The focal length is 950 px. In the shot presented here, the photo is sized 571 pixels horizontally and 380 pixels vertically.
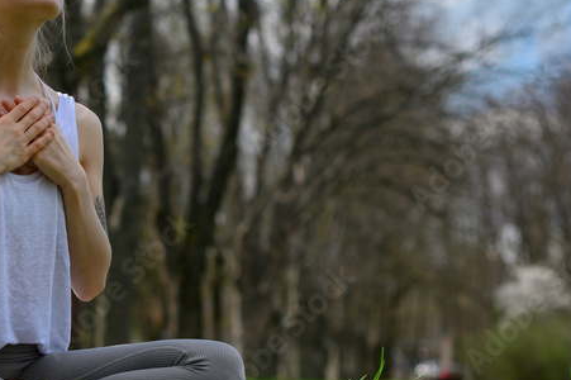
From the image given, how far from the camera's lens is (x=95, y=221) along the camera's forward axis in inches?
127

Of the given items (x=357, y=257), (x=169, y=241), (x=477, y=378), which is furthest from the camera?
(x=477, y=378)

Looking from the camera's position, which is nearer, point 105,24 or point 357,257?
point 105,24

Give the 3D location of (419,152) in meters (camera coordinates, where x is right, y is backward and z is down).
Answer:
(3.02, -21.98, -0.87)

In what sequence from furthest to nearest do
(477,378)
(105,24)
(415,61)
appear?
(477,378) → (415,61) → (105,24)

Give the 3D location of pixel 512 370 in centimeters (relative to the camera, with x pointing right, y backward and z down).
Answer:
(612, -2714, 488)

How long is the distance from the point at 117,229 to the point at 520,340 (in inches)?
651

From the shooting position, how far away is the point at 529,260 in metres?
37.5

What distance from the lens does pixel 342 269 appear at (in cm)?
2602

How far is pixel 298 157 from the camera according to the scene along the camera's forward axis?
16.7 metres

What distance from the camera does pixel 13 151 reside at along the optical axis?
2934 millimetres

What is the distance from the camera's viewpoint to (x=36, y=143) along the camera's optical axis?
301 cm

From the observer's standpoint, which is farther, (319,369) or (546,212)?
(546,212)

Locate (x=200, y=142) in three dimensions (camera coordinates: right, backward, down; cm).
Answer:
(-140, -1551, -78)

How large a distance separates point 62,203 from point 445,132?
17429 millimetres

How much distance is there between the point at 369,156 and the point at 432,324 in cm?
3257

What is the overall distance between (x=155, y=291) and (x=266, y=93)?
21.1ft

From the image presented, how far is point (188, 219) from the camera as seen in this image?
14567 millimetres

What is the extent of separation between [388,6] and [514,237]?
925 inches

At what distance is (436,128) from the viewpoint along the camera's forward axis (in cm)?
2024

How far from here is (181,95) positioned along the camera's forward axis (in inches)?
800

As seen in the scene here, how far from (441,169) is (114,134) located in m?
6.67

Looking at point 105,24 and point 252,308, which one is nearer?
point 105,24
